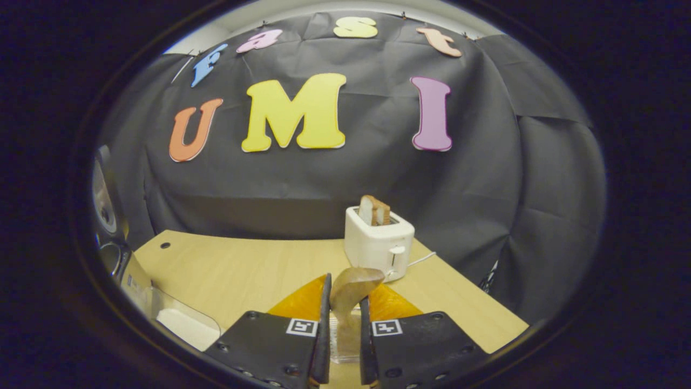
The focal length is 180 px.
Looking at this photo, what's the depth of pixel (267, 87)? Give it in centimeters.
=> 44.3 cm from the camera.
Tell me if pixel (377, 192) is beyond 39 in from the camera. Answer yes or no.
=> no
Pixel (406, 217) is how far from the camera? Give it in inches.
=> 24.0 in.
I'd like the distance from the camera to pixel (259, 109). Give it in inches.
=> I'd estimate 18.5 in.
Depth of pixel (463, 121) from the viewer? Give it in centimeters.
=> About 45.1 cm.
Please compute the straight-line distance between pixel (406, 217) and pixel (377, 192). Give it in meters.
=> approx 0.159 m
